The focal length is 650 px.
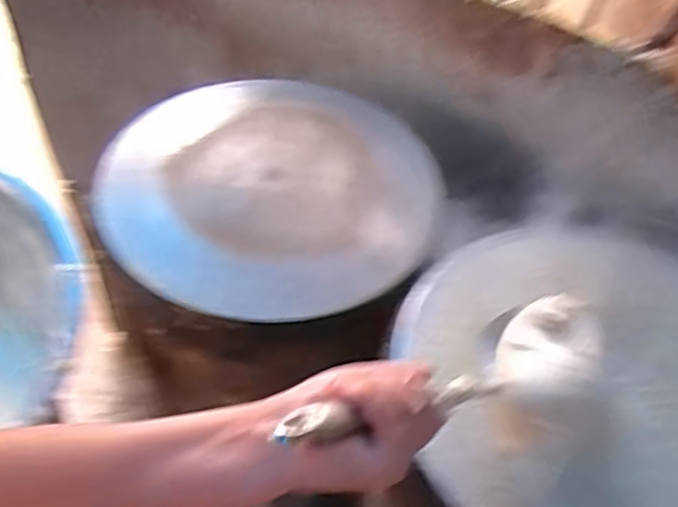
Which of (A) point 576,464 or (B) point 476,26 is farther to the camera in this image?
(B) point 476,26

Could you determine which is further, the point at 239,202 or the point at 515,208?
the point at 239,202

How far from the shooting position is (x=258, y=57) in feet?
3.543

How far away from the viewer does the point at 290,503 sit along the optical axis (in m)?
0.945

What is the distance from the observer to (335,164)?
2.494ft

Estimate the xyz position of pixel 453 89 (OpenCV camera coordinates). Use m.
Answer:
(0.163, -0.235, 0.923)

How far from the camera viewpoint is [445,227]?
2.309ft

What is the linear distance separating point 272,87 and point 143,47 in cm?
35.2

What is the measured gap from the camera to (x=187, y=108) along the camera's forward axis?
2.701 feet

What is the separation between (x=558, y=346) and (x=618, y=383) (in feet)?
0.358

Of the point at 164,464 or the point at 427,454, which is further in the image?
the point at 427,454

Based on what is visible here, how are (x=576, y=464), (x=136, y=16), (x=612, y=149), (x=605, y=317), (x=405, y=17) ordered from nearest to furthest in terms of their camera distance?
(x=576, y=464)
(x=605, y=317)
(x=612, y=149)
(x=405, y=17)
(x=136, y=16)

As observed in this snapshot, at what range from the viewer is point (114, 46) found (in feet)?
3.561

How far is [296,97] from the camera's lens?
854 millimetres

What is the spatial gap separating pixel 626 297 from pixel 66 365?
0.585 metres

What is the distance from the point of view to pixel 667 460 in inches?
21.49

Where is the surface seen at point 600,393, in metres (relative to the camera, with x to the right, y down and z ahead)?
(0.232, 0.124, 0.572)

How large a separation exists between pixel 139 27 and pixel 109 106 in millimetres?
158

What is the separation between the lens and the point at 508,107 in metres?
0.871

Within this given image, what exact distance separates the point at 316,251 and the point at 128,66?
24.52 inches

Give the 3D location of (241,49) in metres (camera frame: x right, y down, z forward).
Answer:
(-0.163, -0.341, 1.080)

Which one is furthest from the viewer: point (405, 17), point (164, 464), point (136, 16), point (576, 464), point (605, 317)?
point (136, 16)

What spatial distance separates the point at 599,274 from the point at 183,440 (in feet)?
1.442
